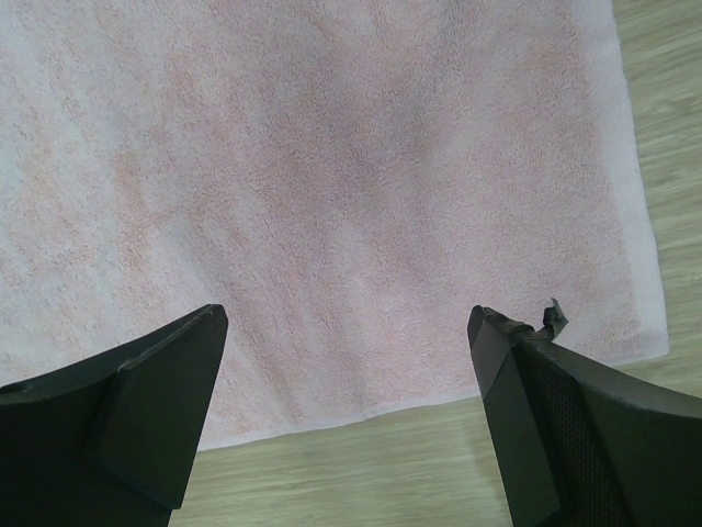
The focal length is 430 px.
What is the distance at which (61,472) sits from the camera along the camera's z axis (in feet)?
0.230

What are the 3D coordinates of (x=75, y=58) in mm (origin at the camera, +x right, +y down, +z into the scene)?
(-151, -111, 232)

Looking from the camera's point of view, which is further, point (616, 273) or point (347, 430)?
point (347, 430)

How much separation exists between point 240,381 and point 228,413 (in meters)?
0.030

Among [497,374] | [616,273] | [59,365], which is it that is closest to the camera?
[497,374]

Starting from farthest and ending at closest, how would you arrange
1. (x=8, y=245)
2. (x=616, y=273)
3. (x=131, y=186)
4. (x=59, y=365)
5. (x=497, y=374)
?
(x=59, y=365)
(x=8, y=245)
(x=131, y=186)
(x=616, y=273)
(x=497, y=374)

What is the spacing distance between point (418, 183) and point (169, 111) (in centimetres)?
14.2

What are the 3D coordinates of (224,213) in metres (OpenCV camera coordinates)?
(-0.075, -0.029, 0.252)

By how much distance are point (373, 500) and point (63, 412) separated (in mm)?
297

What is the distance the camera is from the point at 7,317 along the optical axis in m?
0.309

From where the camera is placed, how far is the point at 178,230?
0.852ft

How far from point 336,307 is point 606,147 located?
0.546 ft

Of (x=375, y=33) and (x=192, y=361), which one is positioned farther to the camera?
(x=375, y=33)

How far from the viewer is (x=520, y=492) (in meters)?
0.101

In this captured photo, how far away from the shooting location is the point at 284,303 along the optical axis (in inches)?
10.51

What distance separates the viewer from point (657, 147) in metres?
0.203

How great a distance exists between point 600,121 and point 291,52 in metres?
0.154

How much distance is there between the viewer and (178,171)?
0.808ft

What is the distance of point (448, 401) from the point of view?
0.274m

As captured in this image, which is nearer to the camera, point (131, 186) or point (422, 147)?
point (422, 147)

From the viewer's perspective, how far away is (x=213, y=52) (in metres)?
0.219

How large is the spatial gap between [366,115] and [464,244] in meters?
0.086

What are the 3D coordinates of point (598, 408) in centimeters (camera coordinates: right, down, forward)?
(4.1, 2.4, 7.1)
